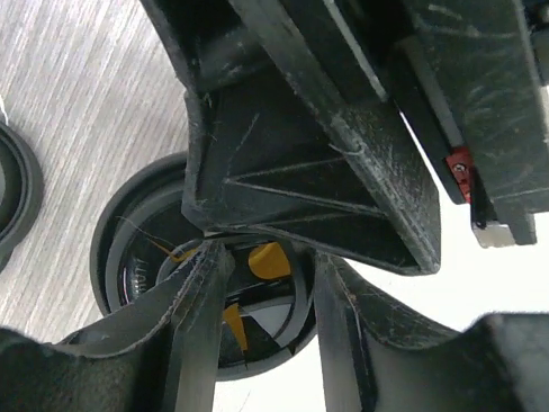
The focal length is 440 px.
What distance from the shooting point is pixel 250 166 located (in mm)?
104

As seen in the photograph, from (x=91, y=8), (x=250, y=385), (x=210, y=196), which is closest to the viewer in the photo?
(x=210, y=196)

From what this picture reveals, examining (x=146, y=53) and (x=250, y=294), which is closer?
(x=250, y=294)

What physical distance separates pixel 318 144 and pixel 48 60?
0.720ft

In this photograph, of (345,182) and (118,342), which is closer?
(118,342)

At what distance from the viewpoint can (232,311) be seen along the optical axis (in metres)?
0.160

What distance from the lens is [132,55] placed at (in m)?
0.253

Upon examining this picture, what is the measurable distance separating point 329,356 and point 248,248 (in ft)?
0.180

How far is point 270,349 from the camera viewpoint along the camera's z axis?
167mm

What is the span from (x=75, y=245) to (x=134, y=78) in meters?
0.107

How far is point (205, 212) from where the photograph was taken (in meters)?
0.114

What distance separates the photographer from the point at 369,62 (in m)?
0.060

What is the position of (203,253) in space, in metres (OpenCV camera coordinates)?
(-0.022, 0.015, 0.135)

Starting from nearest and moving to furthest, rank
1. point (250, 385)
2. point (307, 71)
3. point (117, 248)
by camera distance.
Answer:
point (307, 71)
point (117, 248)
point (250, 385)

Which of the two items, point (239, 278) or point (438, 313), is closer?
point (239, 278)

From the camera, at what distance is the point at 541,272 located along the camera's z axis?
0.957ft

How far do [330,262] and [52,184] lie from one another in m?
0.205

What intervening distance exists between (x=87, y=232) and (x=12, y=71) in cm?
10.1

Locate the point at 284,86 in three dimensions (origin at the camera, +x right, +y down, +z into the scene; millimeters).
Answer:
(2, -23, 86)

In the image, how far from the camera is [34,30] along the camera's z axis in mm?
247

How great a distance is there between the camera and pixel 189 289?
0.337 ft

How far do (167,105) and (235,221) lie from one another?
16.8 cm

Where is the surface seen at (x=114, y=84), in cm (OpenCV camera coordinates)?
(-9.3, -7.0, 25.5)
